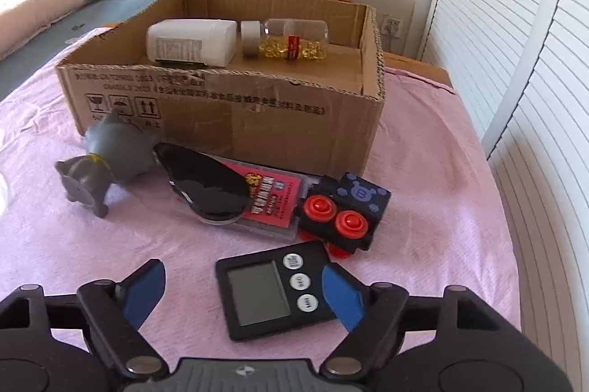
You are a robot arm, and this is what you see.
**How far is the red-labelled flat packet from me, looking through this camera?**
That's 9.1 inches.

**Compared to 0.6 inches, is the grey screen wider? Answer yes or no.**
yes

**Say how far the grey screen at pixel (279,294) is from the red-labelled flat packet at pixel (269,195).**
They're about 2.9 inches apart.

